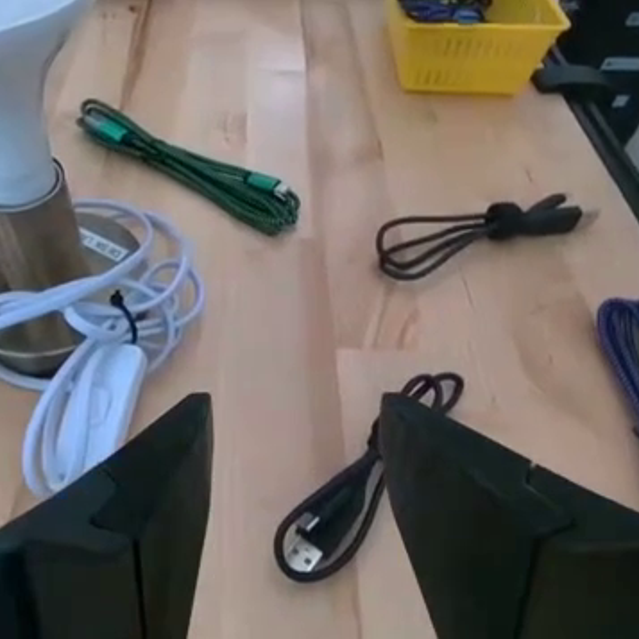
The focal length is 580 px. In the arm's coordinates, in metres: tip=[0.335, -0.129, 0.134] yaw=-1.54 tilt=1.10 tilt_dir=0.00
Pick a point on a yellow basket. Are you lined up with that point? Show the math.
Yellow basket: pixel (455, 58)
Going straight down, the gripper lands at: (259, 631)
Gap right in the picture ≈ 0.141 m
Gap up in the picture ≈ 0.358 m
Picture right, in the arm's axes = (cos(yaw), sin(yaw)) = (cos(-1.54), sin(-1.54)) = (0.031, -1.000)
Picture up, in the arm's axes = (-sin(yaw), cos(yaw)) = (1.000, 0.031)
Move = gap right * picture right + gap up * picture up = 0.141 * (0.031, -1.000) + 0.358 * (1.000, 0.031) = (0.362, -0.130) m
New position = tip + move = (0.335, -0.129) + (0.362, -0.130) = (0.697, -0.259) m
Length of the move = sqrt(0.362^2 + (-0.130)^2) = 0.385 m
Lined up (within 0.02 m)? 0.385 >= 0.02, so no
